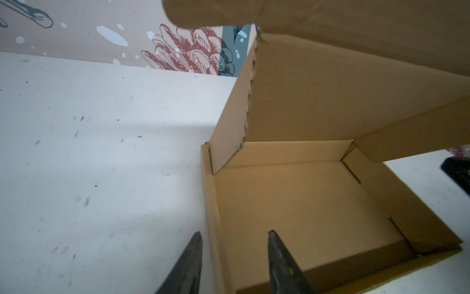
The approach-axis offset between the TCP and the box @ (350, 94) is 6.8 cm.
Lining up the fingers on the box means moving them 9.0 cm to the right and 6.2 cm up.
